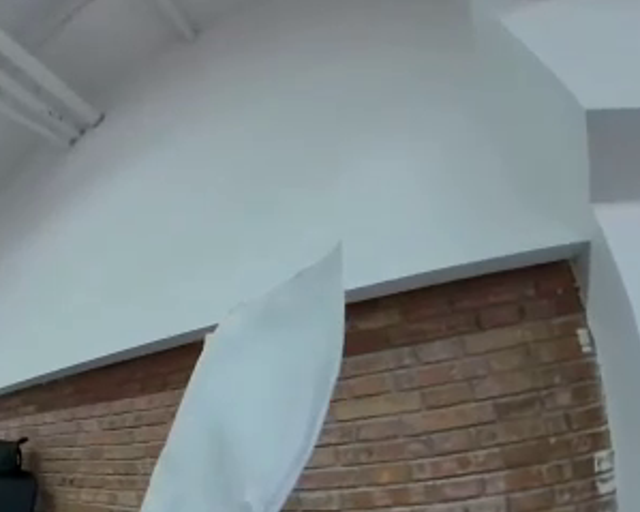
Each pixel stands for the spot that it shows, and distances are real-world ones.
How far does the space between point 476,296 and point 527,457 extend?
1.411 feet

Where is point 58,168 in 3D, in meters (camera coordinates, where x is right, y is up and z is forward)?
(-1.406, 0.594, 1.522)

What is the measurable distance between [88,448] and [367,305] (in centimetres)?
119.5

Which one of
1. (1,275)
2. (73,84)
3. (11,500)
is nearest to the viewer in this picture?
(11,500)

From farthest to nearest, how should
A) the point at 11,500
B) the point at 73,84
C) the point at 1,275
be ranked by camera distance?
the point at 73,84 > the point at 1,275 > the point at 11,500

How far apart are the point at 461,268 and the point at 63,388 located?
158.0cm

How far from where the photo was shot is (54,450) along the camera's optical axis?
3.079 ft

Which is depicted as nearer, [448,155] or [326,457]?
[326,457]

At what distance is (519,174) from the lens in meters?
0.83

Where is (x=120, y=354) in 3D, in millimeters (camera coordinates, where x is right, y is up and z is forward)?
(-663, -298, 913)

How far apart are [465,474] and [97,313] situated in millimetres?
1273

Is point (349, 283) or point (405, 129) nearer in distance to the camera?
point (349, 283)

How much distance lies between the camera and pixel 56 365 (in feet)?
3.12

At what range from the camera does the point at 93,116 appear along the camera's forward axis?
1531 millimetres

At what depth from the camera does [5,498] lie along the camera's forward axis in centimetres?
70.8

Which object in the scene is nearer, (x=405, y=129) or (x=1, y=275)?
(x=405, y=129)

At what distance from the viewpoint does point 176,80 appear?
146.4 cm

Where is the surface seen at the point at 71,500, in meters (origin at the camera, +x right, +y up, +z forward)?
(-1.020, -0.945, 0.817)

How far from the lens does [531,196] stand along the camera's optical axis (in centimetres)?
79.8

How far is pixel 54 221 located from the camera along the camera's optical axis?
132.2 centimetres

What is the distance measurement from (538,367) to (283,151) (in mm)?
941

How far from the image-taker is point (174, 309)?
90.1cm

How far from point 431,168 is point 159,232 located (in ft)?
2.83
